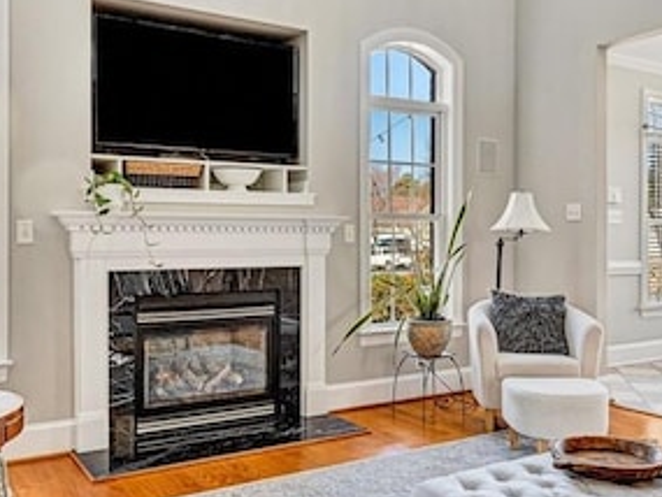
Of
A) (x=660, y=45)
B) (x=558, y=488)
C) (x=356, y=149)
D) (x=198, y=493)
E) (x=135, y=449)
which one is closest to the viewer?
(x=558, y=488)

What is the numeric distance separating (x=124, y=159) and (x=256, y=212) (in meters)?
0.83

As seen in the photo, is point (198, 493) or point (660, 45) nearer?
point (198, 493)

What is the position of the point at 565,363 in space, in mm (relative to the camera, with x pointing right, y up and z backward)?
(1293, -628, -4151)

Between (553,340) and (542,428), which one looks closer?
(542,428)

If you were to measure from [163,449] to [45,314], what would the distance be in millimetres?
941

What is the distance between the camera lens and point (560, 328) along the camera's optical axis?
4417mm

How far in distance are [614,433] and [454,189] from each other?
1.93 m

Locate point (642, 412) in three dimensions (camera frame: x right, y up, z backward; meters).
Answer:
(2.00, -1.05, -4.85)

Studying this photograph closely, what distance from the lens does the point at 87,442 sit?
3983mm

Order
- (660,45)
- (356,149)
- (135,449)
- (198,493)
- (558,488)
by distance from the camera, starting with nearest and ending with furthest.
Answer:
1. (558,488)
2. (198,493)
3. (135,449)
4. (356,149)
5. (660,45)

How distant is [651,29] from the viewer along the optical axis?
15.4ft

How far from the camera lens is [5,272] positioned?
377 cm

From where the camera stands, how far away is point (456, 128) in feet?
17.5

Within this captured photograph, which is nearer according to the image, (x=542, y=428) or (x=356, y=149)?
(x=542, y=428)

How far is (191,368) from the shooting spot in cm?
439

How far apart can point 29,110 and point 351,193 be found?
204 centimetres

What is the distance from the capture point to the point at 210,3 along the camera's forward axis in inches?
170

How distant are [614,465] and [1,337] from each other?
291 centimetres

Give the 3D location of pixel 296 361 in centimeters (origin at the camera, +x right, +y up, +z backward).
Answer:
(-21, -69, -465)

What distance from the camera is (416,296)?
496cm

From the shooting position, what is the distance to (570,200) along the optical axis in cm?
526

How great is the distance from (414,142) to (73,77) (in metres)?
2.38
